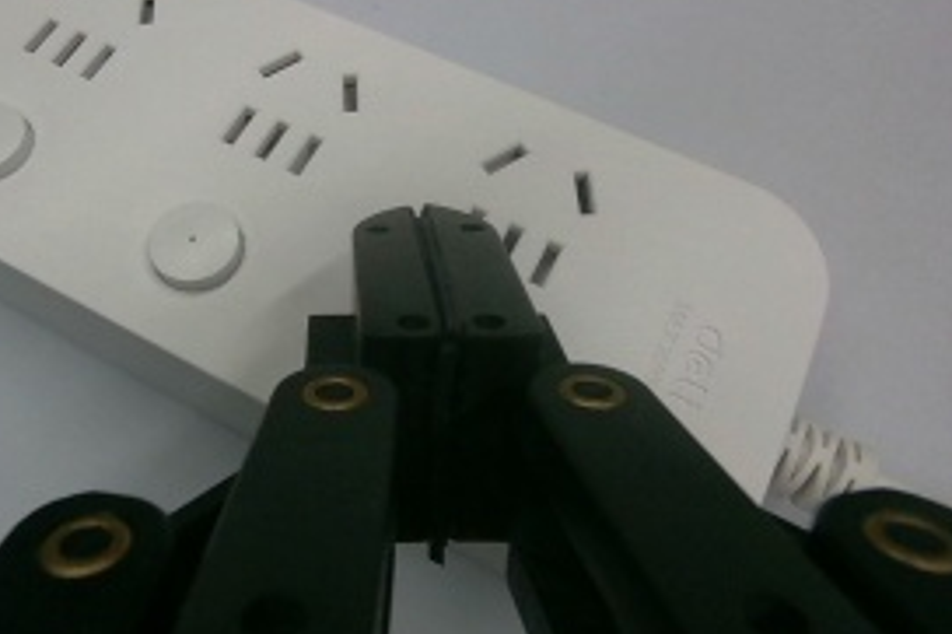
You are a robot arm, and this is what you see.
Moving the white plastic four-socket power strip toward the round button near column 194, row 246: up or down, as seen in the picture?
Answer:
Down
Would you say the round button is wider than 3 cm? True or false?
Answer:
False
